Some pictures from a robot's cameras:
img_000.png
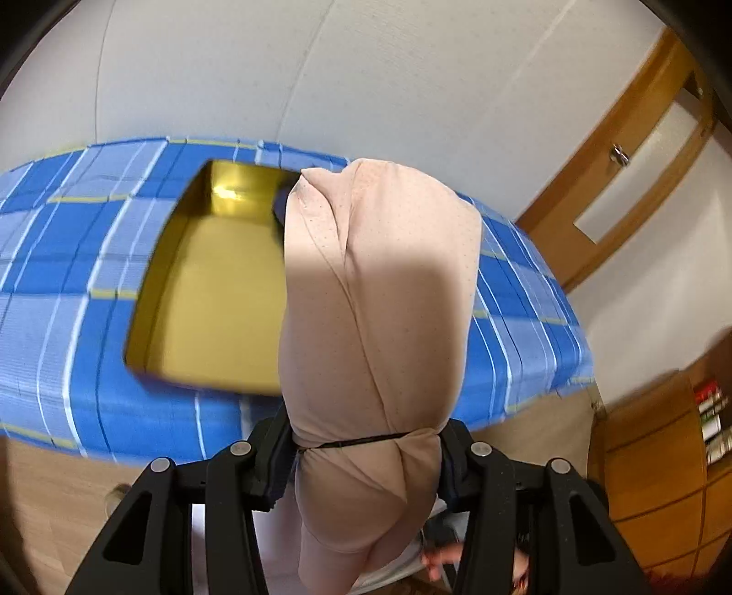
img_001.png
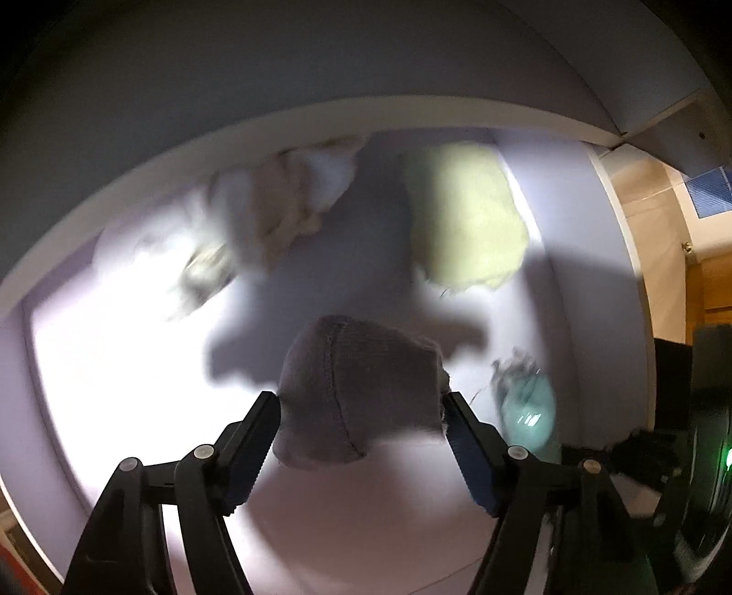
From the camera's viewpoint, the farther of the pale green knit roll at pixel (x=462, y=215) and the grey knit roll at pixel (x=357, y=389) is the pale green knit roll.
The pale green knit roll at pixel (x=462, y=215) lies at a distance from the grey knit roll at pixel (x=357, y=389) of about 9.9 centimeters.
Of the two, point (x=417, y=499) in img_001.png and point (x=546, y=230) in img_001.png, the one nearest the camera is point (x=417, y=499) in img_001.png.
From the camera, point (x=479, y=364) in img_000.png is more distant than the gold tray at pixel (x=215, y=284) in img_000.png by 7.2 centimeters.
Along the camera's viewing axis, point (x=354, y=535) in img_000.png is 7.8 centimeters out.
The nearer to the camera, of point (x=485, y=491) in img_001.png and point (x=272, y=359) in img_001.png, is point (x=485, y=491) in img_001.png.
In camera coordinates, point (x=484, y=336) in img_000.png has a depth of 35.7 centimeters.
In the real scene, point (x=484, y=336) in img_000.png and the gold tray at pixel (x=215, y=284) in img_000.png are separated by 33.4 centimeters, point to point.
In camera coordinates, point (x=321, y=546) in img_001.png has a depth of 13.3 centimeters.
